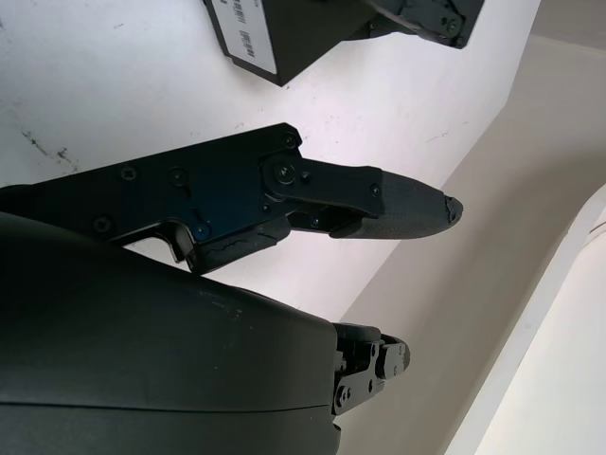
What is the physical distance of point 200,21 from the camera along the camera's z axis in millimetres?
195

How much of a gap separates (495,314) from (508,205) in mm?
251

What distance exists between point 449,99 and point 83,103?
51.5 centimetres

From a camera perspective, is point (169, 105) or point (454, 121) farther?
point (454, 121)

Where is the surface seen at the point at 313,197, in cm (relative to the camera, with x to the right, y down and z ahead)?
(0.1, -0.7, 8.7)

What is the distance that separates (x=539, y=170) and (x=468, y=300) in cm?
36.4

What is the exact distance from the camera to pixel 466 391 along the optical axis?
2.185ft

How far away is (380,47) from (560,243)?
540 millimetres

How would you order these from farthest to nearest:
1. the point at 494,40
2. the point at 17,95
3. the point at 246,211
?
the point at 494,40
the point at 17,95
the point at 246,211

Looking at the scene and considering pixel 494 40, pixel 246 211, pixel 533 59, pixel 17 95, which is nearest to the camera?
pixel 246 211

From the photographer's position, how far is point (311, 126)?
0.319 meters

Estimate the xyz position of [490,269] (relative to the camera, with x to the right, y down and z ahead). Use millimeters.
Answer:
(374, 86, 774)

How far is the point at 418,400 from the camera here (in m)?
0.671

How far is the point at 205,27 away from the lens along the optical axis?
0.651 feet

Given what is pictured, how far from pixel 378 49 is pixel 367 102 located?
0.051m

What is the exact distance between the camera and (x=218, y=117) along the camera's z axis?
0.773 feet

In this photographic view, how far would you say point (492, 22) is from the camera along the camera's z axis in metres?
0.543

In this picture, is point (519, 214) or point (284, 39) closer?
point (284, 39)

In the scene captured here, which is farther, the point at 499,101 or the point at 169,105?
the point at 499,101

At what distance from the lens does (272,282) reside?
1.335 feet

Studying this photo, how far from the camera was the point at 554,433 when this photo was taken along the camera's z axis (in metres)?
0.623

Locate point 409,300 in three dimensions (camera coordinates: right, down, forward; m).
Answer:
(0.194, 0.143, 0.735)

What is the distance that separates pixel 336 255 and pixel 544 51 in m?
0.834
